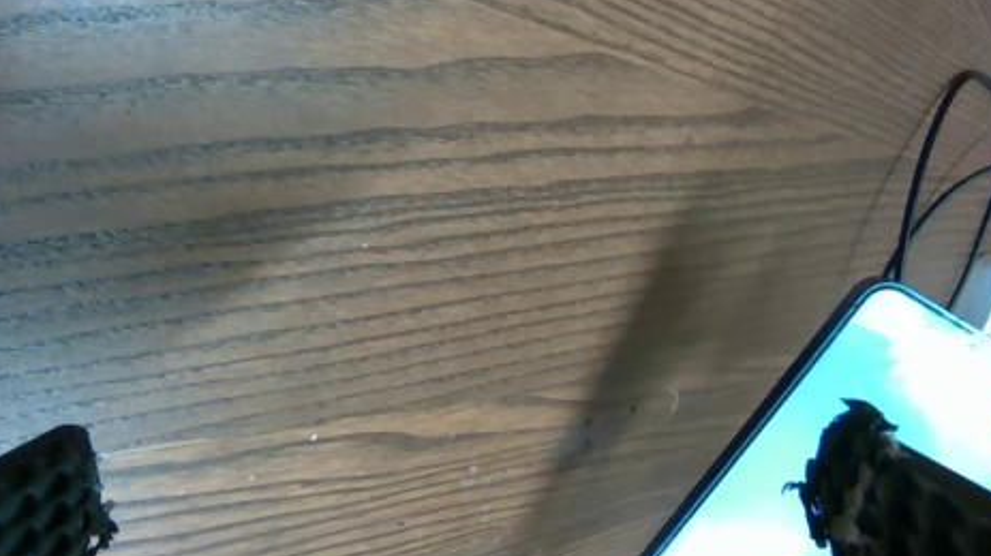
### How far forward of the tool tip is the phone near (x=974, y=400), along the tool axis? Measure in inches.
4.0 in.

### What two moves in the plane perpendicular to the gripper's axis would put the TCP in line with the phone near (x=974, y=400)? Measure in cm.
17.0 cm to the right, 7.6 cm down.

